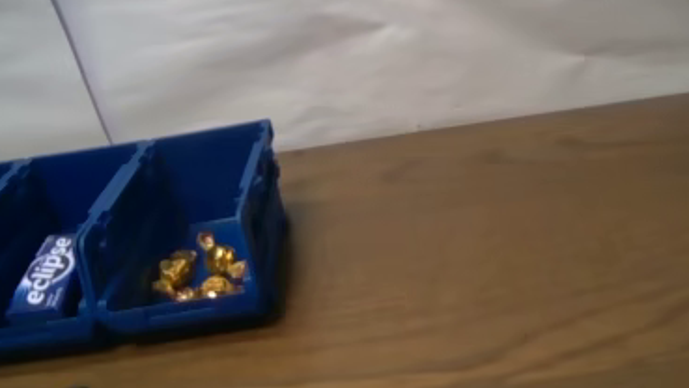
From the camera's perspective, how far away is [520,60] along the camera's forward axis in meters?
0.578

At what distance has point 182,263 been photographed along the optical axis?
450mm

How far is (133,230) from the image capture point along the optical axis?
1.412ft

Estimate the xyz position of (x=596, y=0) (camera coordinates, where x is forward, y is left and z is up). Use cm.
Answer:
(55.0, -23.4, 17.9)

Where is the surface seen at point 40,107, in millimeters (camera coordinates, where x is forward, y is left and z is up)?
(617, 290, 83)

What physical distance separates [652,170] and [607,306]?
0.179 metres

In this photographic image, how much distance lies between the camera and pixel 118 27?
0.577 meters

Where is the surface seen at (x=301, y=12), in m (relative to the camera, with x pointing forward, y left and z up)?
(0.564, 0.037, 0.165)

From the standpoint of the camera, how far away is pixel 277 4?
562 mm

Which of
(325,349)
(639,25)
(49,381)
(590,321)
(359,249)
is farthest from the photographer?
(639,25)

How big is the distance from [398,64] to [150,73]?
9.21 inches

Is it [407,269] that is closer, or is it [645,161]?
[407,269]

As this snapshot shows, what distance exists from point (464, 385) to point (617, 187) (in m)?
0.232

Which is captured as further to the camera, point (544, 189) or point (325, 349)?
point (544, 189)

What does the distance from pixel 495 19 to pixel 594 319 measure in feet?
1.059

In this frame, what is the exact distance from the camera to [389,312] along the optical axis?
38.2 centimetres

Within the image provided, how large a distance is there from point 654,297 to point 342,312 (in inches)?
7.52

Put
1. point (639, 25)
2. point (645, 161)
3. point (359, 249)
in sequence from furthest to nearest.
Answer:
point (639, 25), point (645, 161), point (359, 249)

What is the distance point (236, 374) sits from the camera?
1.184 feet

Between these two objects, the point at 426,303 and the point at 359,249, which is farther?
the point at 359,249

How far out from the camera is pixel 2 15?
0.577m

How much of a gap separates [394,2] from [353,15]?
39 millimetres

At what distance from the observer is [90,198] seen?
51.5 centimetres
